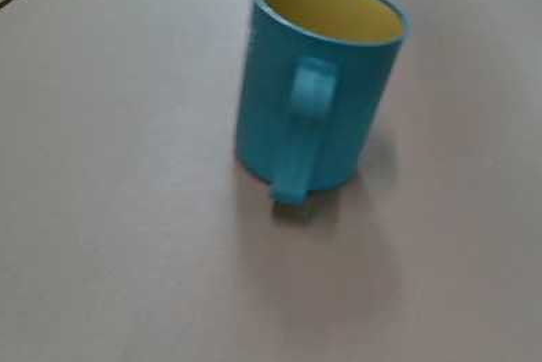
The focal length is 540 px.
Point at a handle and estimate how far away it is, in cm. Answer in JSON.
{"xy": [314, 87], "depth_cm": 23.3}
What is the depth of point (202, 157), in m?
0.301
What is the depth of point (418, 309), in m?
0.258
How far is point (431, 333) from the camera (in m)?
0.249
